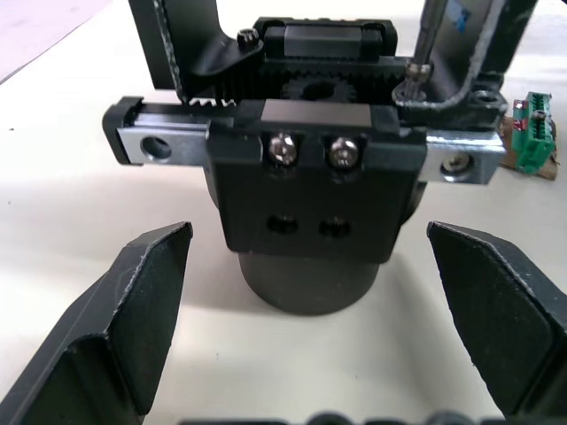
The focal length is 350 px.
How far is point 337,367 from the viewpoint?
0.308ft

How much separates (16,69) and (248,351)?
0.836ft

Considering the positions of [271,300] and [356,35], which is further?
[271,300]

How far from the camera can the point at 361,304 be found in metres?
0.108

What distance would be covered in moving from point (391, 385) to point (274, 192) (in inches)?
2.52

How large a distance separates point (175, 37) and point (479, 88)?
0.185 ft

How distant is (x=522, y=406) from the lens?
0.063m

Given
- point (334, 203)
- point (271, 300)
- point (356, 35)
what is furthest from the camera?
point (271, 300)

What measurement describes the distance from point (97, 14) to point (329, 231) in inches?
13.43

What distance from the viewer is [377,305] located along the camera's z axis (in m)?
0.108

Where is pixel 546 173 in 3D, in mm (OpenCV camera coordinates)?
(112, -16, 144)

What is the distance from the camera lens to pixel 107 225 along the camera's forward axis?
13.0 cm

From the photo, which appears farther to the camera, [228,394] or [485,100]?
[228,394]

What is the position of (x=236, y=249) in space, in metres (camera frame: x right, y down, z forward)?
(-0.009, 0.008, 0.073)

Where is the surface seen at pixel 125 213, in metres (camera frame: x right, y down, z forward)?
(-0.060, 0.001, 0.134)

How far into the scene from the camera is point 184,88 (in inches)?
2.67

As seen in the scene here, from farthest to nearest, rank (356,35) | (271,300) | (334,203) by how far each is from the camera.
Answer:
(271,300), (356,35), (334,203)

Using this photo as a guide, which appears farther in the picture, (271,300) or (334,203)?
(271,300)

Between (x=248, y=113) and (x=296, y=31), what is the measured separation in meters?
0.037

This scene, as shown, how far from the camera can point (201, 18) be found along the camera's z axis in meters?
0.069

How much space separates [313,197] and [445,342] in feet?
0.220

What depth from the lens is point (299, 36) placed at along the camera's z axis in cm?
8.4

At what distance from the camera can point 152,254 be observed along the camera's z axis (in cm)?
7.4
